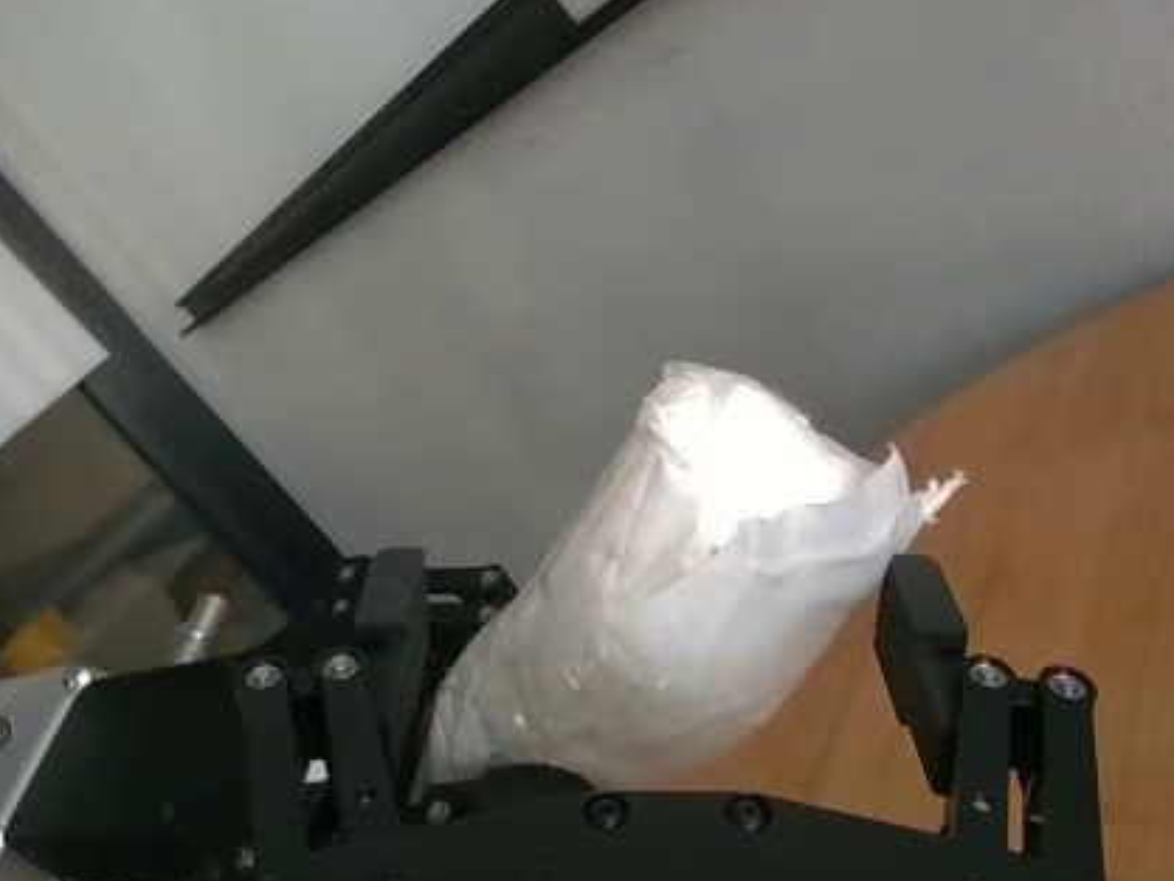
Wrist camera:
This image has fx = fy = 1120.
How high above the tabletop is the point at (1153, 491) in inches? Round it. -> approx. 0 inches
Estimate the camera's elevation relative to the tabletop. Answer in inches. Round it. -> approx. 10 inches
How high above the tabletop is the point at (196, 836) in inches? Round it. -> approx. 7 inches
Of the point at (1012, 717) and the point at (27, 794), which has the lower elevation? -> the point at (1012, 717)
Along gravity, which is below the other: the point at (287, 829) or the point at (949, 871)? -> the point at (949, 871)
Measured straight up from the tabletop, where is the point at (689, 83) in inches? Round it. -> approx. 8 inches
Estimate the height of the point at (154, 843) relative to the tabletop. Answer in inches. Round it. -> approx. 7 inches
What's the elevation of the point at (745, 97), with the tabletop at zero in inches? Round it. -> approx. 7 inches
